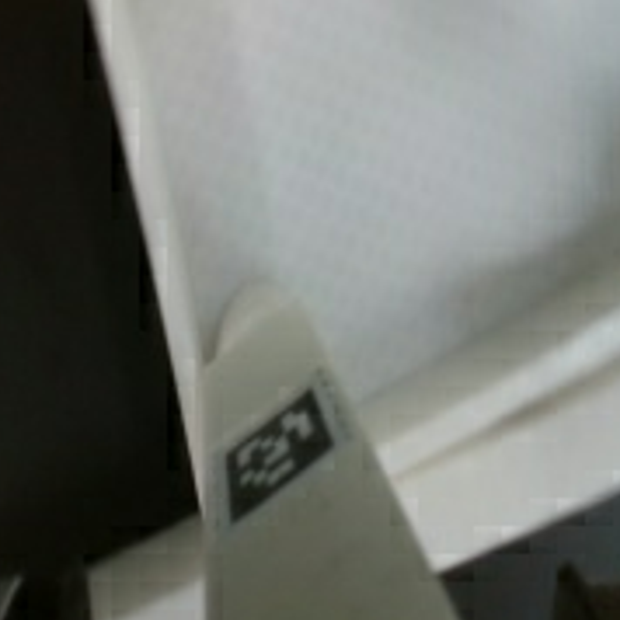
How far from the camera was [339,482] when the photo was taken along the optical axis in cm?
9.4

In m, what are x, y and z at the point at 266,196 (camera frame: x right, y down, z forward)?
(-0.015, -0.022, 0.188)

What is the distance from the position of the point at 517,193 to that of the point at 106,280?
0.145 m

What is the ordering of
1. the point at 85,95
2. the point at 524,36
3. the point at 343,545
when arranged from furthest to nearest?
the point at 524,36
the point at 85,95
the point at 343,545

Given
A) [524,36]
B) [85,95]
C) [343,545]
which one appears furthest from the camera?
[524,36]

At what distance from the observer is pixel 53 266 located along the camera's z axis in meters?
0.179

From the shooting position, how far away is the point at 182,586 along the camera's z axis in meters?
0.172

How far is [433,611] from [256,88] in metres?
0.134

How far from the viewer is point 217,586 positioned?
0.090 m

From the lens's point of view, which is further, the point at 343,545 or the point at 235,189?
the point at 235,189

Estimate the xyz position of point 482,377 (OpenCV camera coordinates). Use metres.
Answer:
(0.058, 0.013, 0.190)

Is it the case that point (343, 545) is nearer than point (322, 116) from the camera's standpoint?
Yes

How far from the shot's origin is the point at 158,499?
7.65 inches

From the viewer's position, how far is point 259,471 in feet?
0.351

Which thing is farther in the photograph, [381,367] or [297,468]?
[381,367]

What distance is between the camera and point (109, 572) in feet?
0.615

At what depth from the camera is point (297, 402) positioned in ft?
0.392

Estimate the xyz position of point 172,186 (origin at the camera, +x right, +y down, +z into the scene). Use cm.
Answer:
(-4.6, -2.3, 18.2)

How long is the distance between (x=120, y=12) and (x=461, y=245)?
122 millimetres

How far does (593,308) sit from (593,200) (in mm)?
22

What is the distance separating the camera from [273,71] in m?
0.183

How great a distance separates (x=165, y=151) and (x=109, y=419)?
0.056 meters

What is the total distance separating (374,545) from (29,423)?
14.7 centimetres
